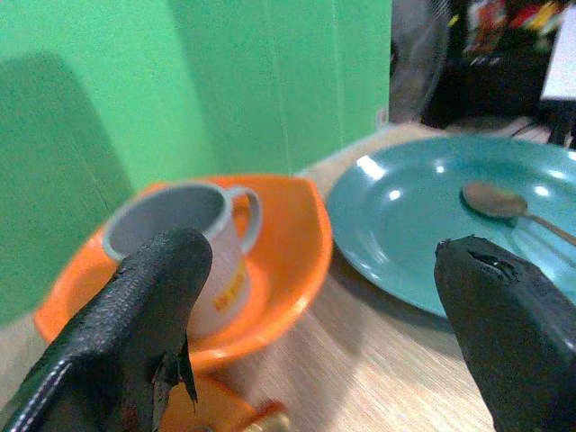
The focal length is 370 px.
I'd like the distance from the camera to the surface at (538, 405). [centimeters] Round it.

In this image, the depth of the surface at (538, 405) is roughly 6 cm.

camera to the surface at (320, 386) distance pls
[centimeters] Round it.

Along the camera's viewing axis, the surface at (320, 386) is 22 cm out.

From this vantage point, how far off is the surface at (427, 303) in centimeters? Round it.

From where the picture was taken, the surface at (427, 303) is about 22 cm away.

